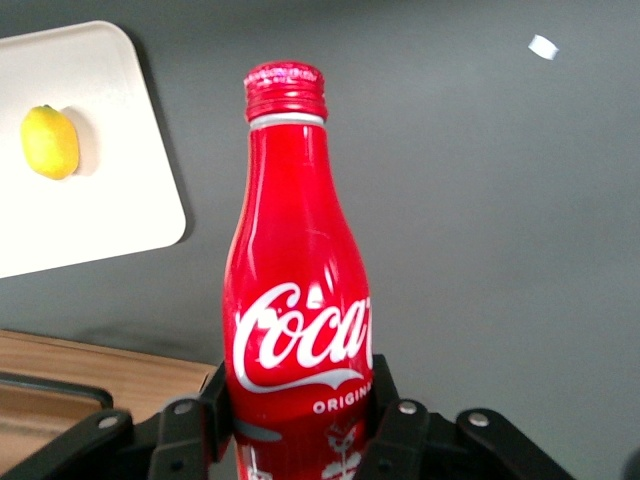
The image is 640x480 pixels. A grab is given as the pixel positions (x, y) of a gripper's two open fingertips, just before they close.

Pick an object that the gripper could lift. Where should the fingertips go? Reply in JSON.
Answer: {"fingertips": [[16, 142], [90, 143]]}

